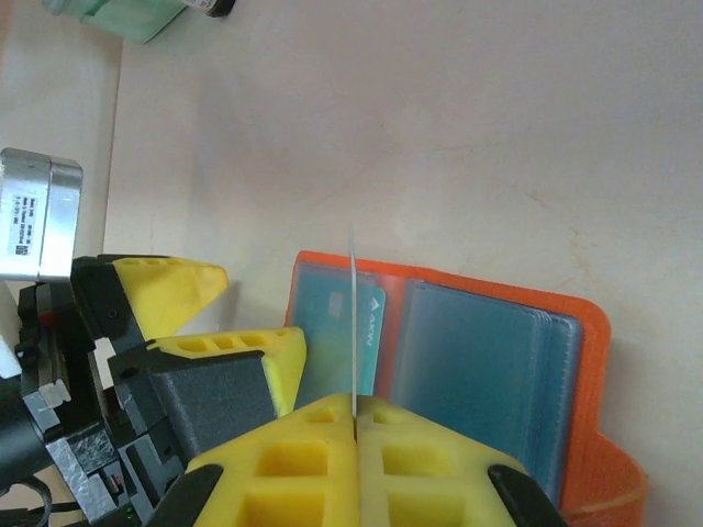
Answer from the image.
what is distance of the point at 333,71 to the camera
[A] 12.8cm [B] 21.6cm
B
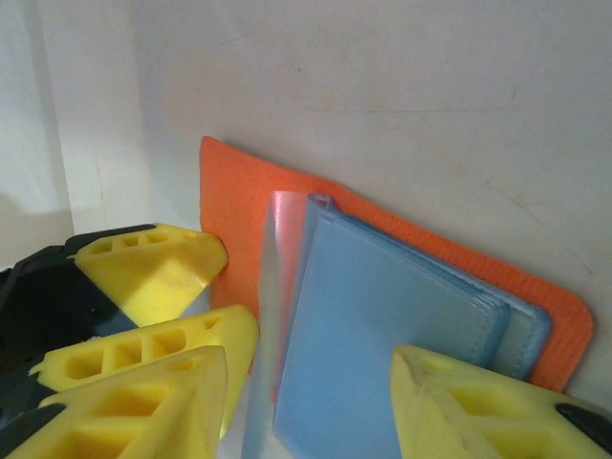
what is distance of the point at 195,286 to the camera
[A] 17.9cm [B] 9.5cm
A
